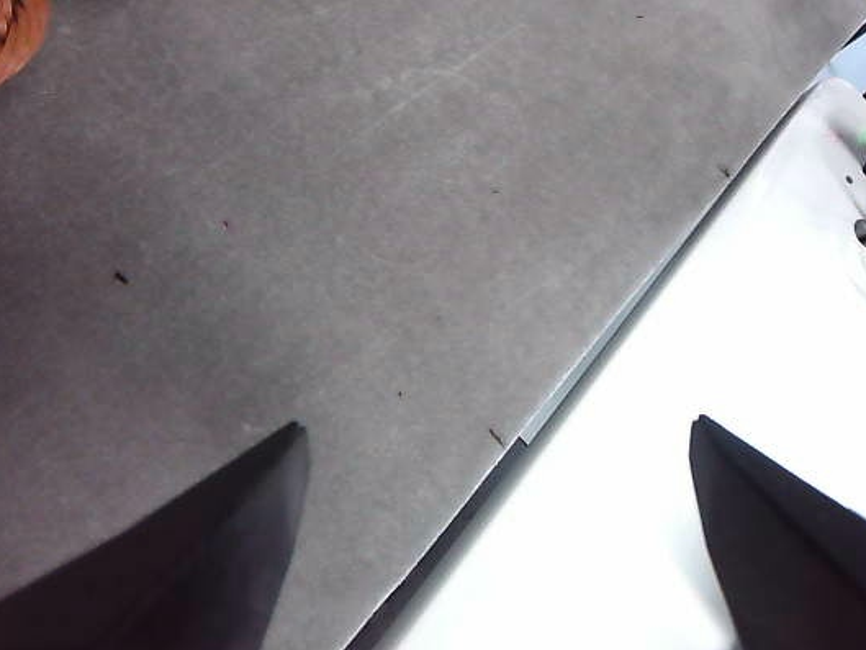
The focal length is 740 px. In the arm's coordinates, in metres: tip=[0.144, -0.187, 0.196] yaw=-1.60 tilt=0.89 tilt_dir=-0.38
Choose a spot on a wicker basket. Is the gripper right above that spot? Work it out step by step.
Wicker basket: pixel (7, 5)
Where the gripper would land: (315, 543)
Offset right in the image ~ -0.122 m
Offset up in the image ~ 0.141 m
Image right, in the arm's axes = (cos(yaw), sin(yaw)) = (cos(-1.60), sin(-1.60)) = (-0.029, -1.000)
Image up, in the arm's axes = (-sin(yaw), cos(yaw)) = (1.000, -0.029)
Move = offset right * image right + offset up * image up = -0.122 * (-0.029, -1.000) + 0.141 * (1.000, -0.029) = (0.145, 0.118) m
Goal = tip + move = (0.144, -0.187) + (0.145, 0.118) = (0.289, -0.069) m
Length of the move = sqrt(0.145**2 + 0.118**2) = 0.187 m
Lined up (within 0.02 m)? 0.187 >= 0.02, so no
